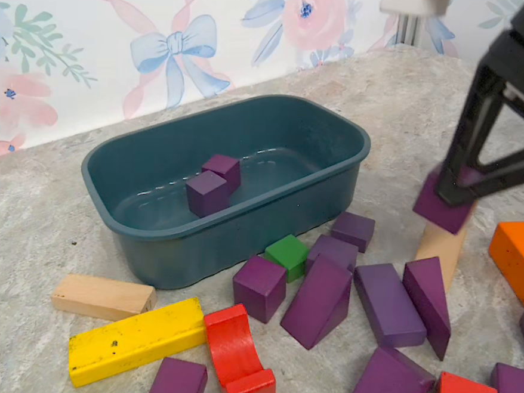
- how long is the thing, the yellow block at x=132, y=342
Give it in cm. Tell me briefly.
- close to 8.8 centimeters
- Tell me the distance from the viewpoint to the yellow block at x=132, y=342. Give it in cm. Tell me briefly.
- 26.4 centimeters from the camera.
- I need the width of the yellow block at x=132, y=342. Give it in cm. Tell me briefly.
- Close to 3.1 centimeters.
